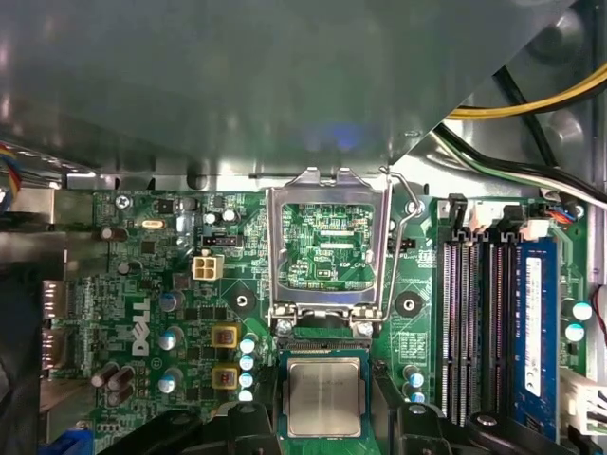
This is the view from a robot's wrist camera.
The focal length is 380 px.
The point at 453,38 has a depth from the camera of 54 millimetres.
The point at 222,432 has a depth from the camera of 97 millimetres.
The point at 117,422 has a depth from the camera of 170 millimetres.
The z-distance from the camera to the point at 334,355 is 155 millimetres.
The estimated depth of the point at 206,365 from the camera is 170 millimetres.
